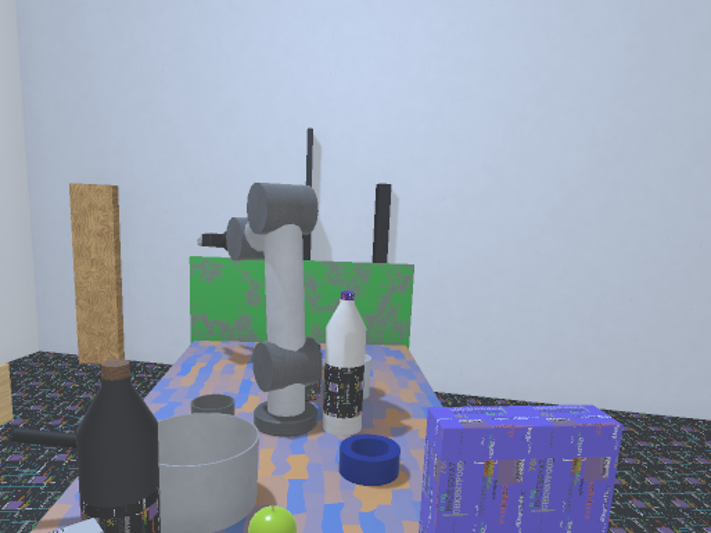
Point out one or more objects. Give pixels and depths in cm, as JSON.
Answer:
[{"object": "bottle", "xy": [344, 368], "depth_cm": 113.6}]

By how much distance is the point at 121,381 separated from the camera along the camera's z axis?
607mm

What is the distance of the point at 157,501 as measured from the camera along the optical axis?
63.5 cm

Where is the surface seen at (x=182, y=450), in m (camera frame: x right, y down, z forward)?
(-0.313, 0.338, 0.953)

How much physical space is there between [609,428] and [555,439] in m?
0.06

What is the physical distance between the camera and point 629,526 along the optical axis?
6.262 feet

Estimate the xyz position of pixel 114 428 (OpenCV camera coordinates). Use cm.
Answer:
(-26.8, 18.4, 58.9)

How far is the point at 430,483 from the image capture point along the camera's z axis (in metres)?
0.54

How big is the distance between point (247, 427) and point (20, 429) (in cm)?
34.4

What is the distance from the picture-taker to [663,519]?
196.3cm

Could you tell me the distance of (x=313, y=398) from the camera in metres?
1.34

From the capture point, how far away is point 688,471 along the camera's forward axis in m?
2.36

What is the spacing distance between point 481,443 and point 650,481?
2.22 metres

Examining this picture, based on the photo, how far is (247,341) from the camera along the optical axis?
1878 mm
